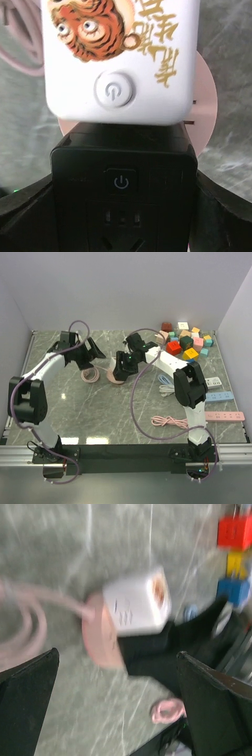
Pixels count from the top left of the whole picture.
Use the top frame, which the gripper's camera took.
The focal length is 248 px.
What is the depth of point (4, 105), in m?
0.340
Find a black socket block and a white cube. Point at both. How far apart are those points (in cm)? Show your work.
Black socket block: at (123, 231), depth ≈ 10.5 cm
White cube: at (120, 49), depth ≈ 8.6 cm
Difference in the image plane ≈ 7.1 cm
Depth difference = 10.5 - 8.6 = 1.9 cm
Total distance = √(difference in the image plane² + depth difference²) = √(7.1² + 1.9²) = 7.3 cm
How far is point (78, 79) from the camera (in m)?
0.092
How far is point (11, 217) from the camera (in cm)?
7.2
